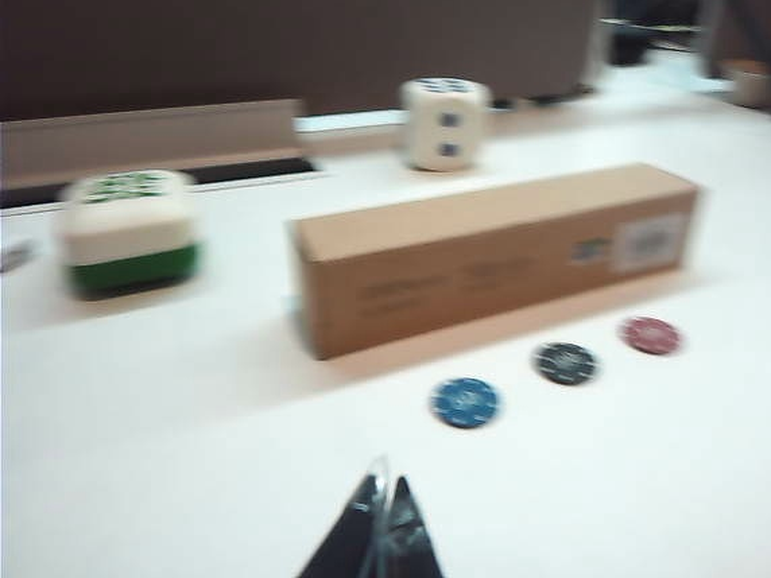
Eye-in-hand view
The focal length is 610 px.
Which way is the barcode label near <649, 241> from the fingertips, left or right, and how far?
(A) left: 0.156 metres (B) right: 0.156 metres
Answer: (B)
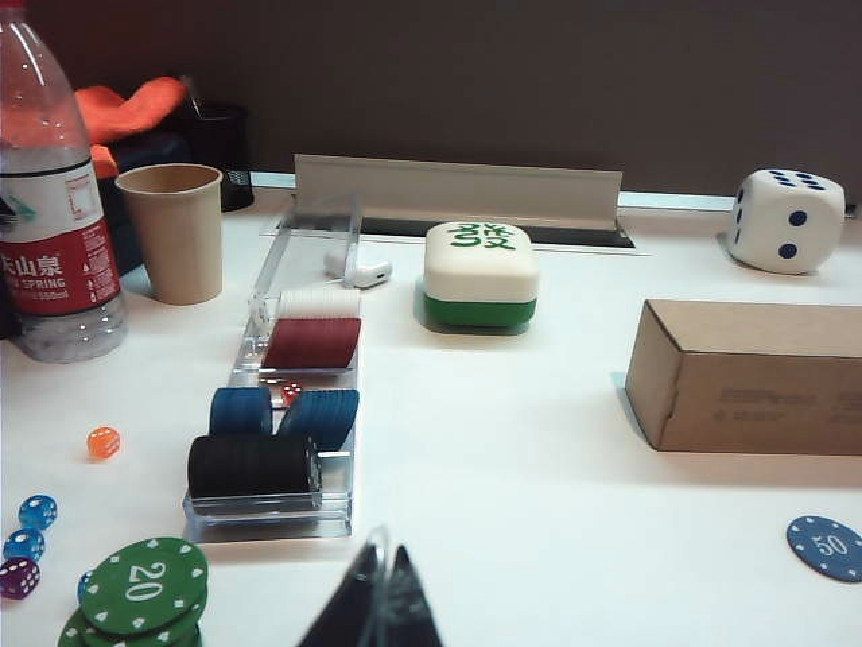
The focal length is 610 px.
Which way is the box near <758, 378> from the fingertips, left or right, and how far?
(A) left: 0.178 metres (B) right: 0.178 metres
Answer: (B)
